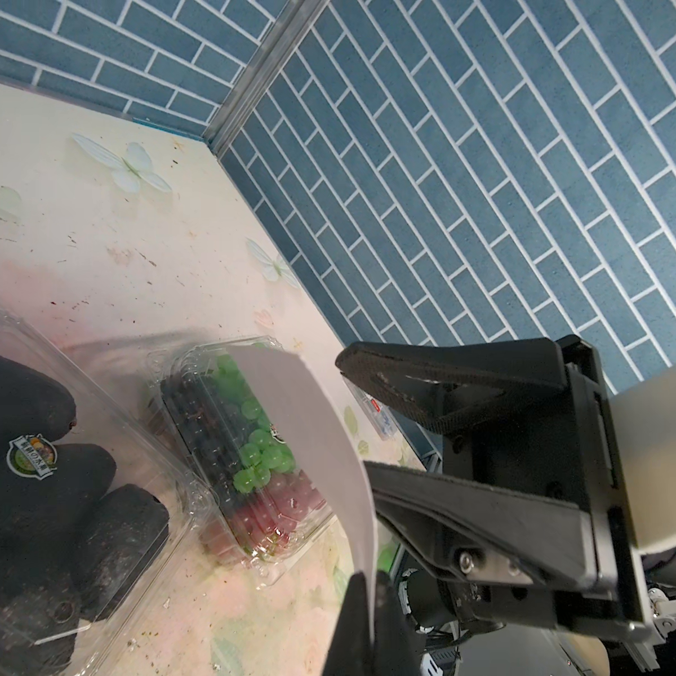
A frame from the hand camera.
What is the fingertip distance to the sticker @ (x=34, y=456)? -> 216 millimetres.
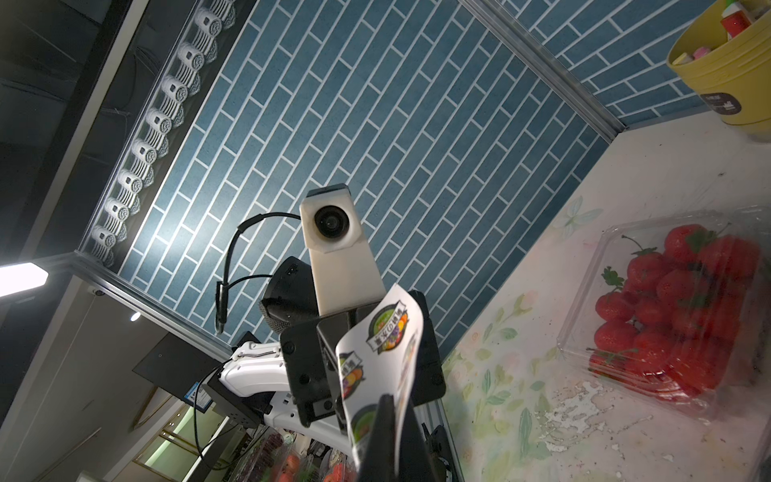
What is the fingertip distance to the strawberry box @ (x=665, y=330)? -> 346 millimetres.
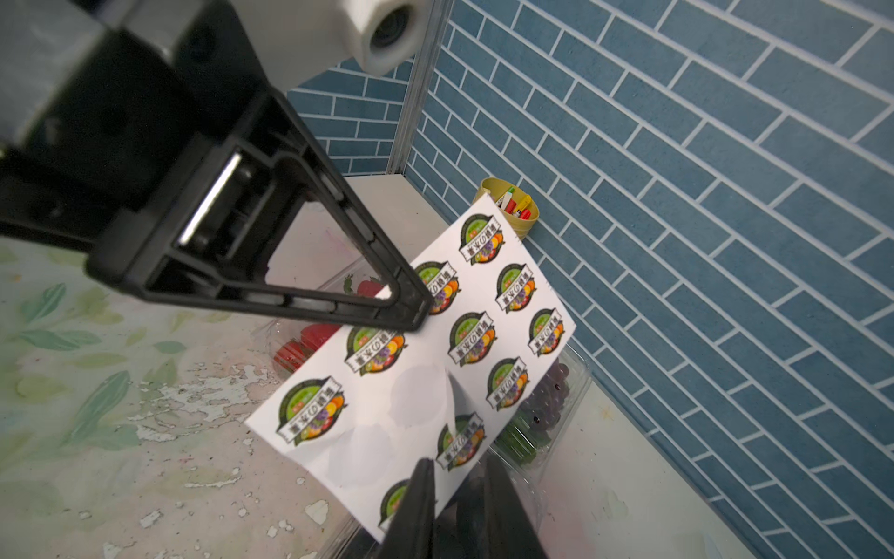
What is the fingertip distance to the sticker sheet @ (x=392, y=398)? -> 40 millimetres.
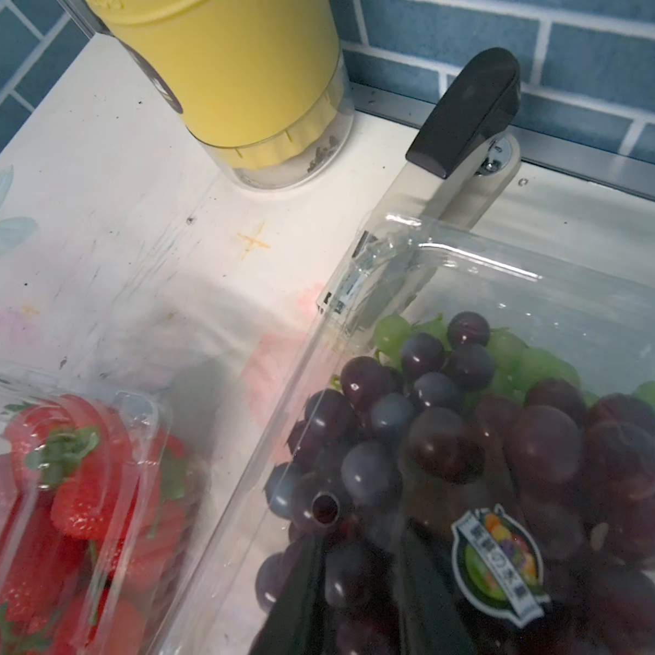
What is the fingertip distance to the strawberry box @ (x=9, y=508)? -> 164 millimetres.
